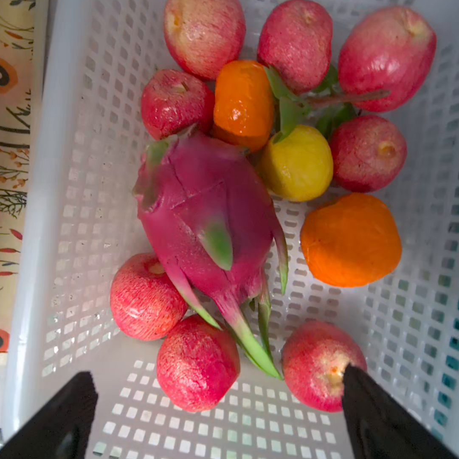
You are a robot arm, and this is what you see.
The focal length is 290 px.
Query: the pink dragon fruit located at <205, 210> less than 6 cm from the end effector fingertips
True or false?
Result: false
